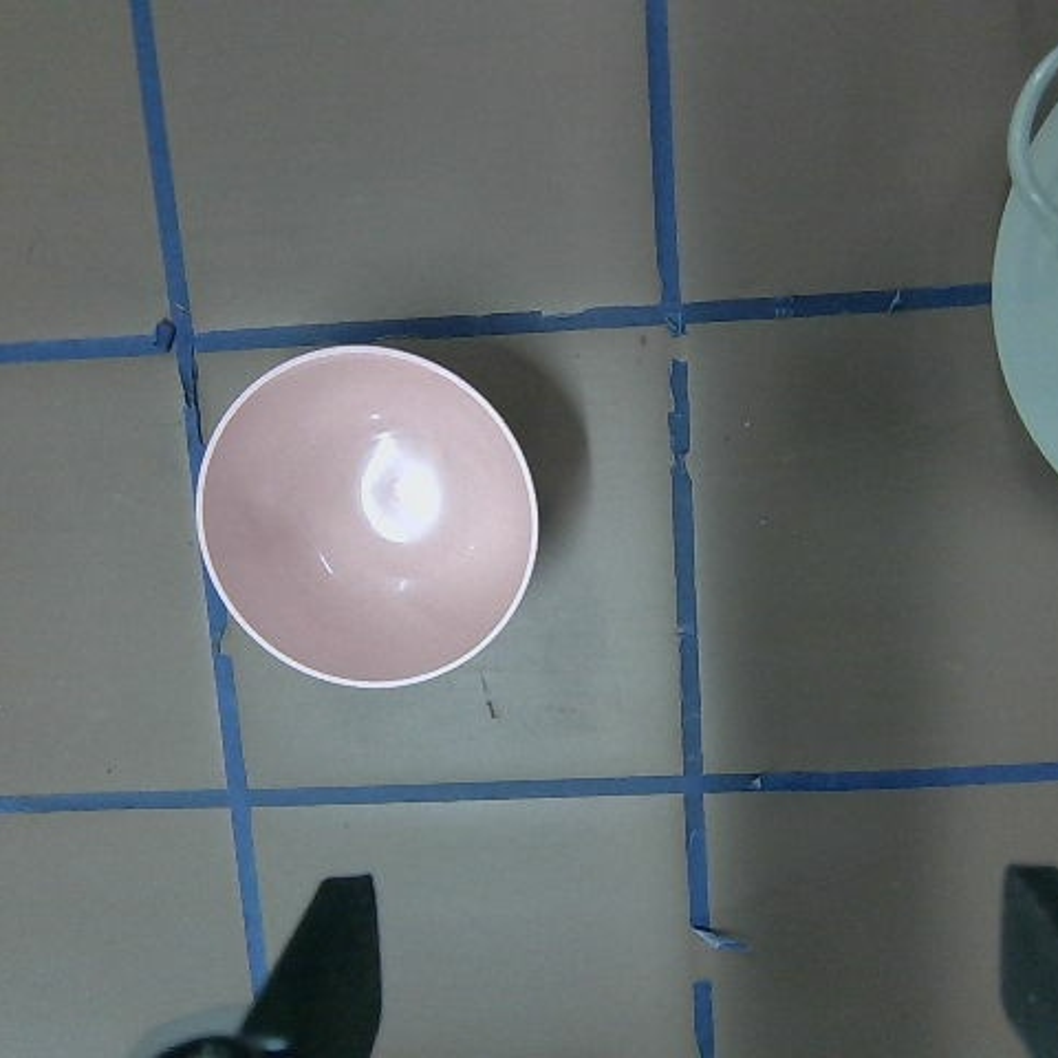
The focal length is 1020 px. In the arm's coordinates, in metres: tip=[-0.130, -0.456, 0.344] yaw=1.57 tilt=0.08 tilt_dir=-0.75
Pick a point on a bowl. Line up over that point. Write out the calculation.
Bowl: at (369, 512)
Where the gripper would land: (668, 531)
Error right in the picture ≈ -0.148 m
Error up in the picture ≈ 0.011 m
Picture right, in the arm's axes = (cos(yaw), sin(yaw)) = (cos(1.57), sin(1.57)) = (0.001, 1.000)
Picture up, in the arm's axes = (-sin(yaw), cos(yaw)) = (-1.000, 0.001)
Move = error right × picture right + error up × picture up = -0.148 × (0.001, 1.000) + 0.011 × (-1.000, 0.001) = (-0.011, -0.148) m
Target = tip + move = (-0.130, -0.456) + (-0.011, -0.148) = (-0.141, -0.604) m
Length of the move = √((-0.011)² + (-0.148)²) = 0.148 m
Already lined up (within 0.02 m)? 0.148 ≥ 0.02, so no
